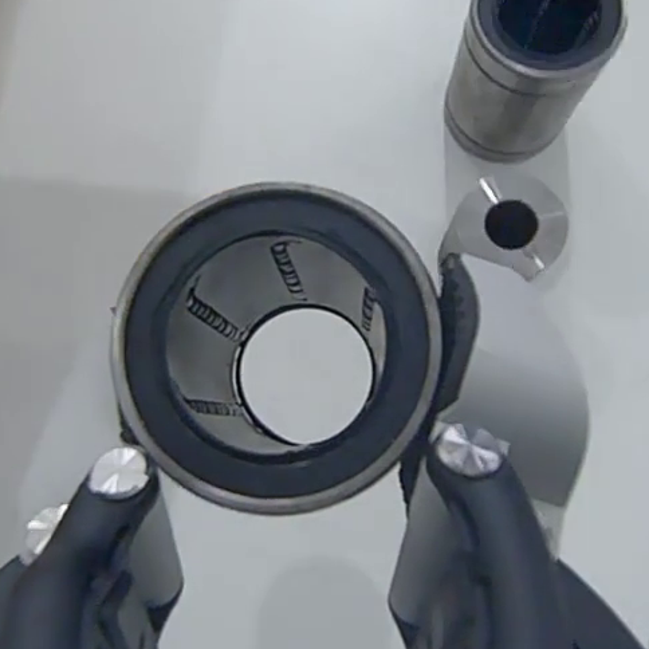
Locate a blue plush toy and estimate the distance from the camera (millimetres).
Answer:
No blue plush toy in view, so I can't say.
